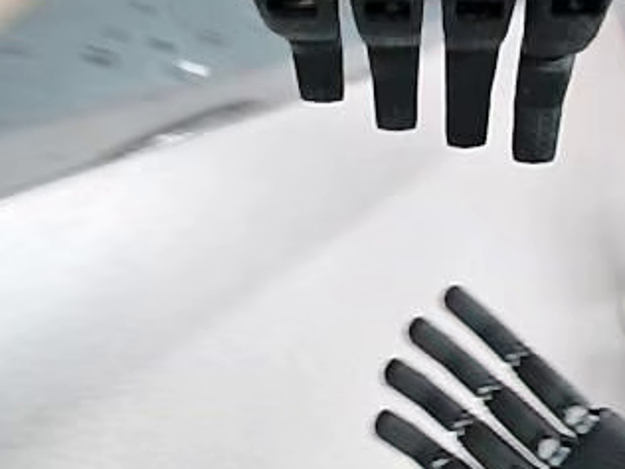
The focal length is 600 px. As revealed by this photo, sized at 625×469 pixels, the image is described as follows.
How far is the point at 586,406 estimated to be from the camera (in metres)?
0.271

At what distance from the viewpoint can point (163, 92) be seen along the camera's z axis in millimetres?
387

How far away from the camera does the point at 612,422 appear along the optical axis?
261mm

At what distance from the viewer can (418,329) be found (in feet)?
1.063

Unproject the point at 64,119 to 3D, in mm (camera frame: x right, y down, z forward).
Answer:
(-126, -61, 341)

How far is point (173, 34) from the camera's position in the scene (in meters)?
0.402

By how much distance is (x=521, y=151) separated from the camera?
15.9 centimetres

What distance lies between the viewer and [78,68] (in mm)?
352

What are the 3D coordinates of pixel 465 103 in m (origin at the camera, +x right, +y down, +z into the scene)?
(0.039, -0.034, 0.149)

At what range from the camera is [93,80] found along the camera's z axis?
35.7 centimetres

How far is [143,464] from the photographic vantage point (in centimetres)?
77.5
